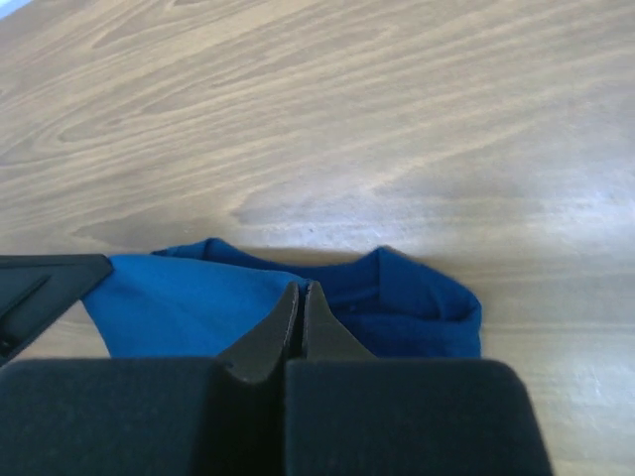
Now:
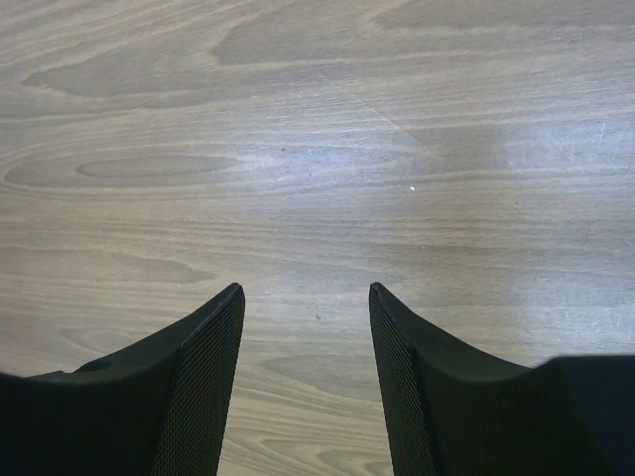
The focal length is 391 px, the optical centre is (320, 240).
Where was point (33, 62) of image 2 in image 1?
[82, 218]
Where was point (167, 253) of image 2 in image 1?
hidden
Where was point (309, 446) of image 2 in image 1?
out of view
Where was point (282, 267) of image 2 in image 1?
hidden
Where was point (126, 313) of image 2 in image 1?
hidden
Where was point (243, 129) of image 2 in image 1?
hidden
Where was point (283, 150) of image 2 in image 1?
hidden
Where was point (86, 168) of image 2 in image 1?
hidden
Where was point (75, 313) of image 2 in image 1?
hidden
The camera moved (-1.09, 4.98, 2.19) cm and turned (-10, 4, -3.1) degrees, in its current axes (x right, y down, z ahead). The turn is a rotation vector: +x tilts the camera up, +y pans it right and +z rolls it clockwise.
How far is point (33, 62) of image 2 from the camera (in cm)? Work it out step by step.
In image 1: (82, 218)
Lens distortion: small
Corrected for the turn = (82, 218) rotated by (10, -4, 3.1) degrees = (39, 131)
Parallax in y = 131 - 62 = 69 px
Pixels from centre = 131 - 240 = -109 px
Depth = (focal length * move down - pixels from centre * move ahead) / parallax = (391 * 4.98 - (-109) * 2.19) / 69 = (1947.18 - (-238.71)) / 69 = 2185.89 / 69 = 31.7 cm
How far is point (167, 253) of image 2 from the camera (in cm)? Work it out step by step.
In image 1: hidden, so can't triangulate
Depth ~ 29.5 cm
